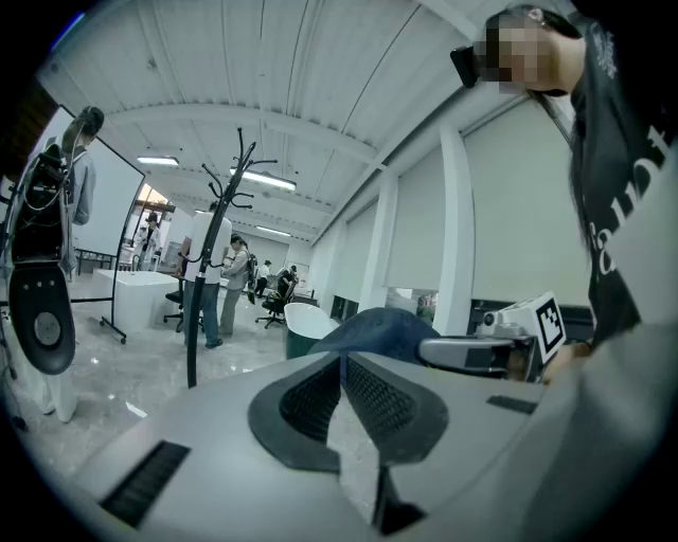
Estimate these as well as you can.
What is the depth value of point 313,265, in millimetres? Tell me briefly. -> From the lens, point 313,265 is about 4524 mm away.
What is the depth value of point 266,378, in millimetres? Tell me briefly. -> From the lens, point 266,378 is about 68 mm away.
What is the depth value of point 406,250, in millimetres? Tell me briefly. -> From the lens, point 406,250 is about 1458 mm away.
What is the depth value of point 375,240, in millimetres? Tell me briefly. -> From the lens, point 375,240 is about 1802 mm away.
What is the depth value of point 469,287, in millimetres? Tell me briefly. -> From the lens, point 469,287 is about 819 mm away.
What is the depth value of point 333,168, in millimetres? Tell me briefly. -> From the lens, point 333,168 is about 2379 mm away.
